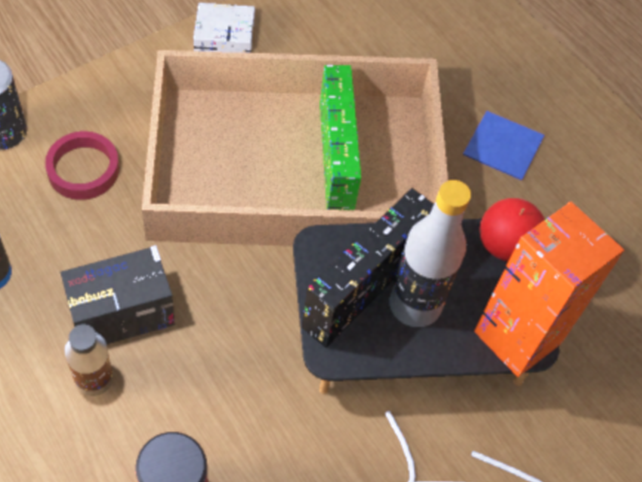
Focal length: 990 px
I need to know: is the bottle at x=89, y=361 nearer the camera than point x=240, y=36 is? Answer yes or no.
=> yes
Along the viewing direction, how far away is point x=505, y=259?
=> 117.6 cm
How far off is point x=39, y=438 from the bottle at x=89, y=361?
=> 12.3 cm
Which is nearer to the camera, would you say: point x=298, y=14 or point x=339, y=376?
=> point x=339, y=376
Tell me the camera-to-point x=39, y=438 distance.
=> 112.4 cm
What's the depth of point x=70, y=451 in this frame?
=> 111.9 cm
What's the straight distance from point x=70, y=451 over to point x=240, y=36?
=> 64.1 cm
